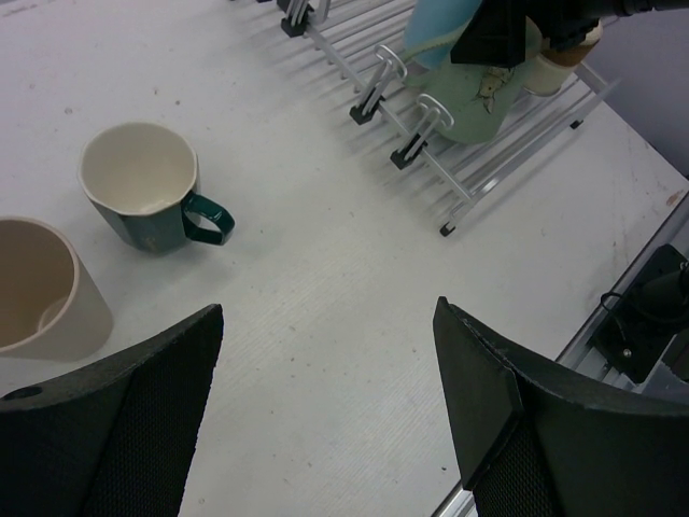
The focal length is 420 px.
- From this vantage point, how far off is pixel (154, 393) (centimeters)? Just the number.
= 9.8
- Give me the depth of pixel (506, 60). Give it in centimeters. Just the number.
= 36.2
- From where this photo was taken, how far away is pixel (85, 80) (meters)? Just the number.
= 0.453
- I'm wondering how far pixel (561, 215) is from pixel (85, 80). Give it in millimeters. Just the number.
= 585
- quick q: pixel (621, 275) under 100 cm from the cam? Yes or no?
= Yes
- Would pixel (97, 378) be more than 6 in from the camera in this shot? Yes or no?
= No
